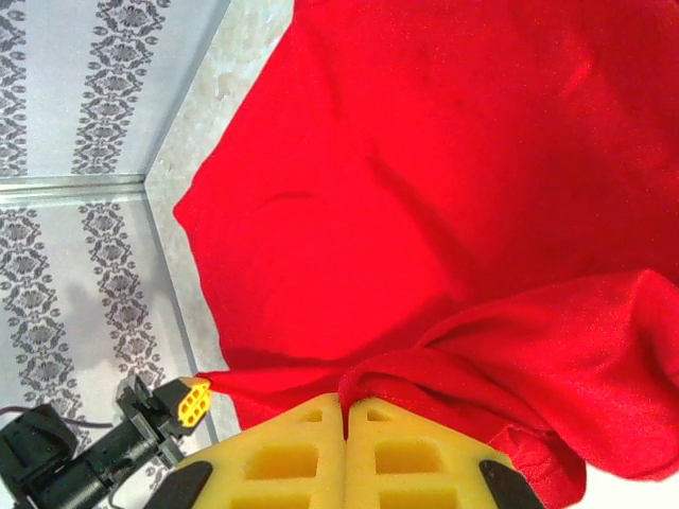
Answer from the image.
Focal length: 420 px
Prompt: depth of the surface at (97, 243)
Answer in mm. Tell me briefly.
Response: 758 mm.

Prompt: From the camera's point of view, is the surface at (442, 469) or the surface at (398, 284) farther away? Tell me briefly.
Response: Looks like the surface at (398, 284).

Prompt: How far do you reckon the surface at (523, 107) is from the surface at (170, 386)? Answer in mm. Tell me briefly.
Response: Approximately 497 mm.

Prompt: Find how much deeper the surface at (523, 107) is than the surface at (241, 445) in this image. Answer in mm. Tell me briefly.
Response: Approximately 153 mm.

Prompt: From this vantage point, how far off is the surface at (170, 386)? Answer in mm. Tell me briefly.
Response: Roughly 524 mm.

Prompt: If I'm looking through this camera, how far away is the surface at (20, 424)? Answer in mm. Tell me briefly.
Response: Looks like 448 mm.

